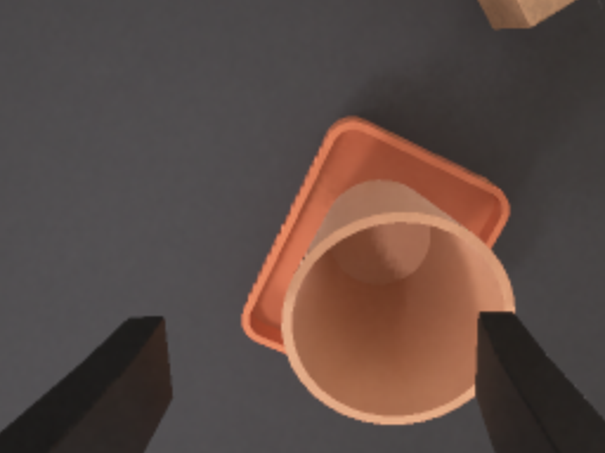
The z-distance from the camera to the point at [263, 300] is 10.3 in.
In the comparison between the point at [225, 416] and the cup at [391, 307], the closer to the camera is the cup at [391, 307].
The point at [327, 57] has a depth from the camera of 9.0 in.
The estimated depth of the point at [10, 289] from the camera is 10.6 in.
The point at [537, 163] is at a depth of 9.3 in.
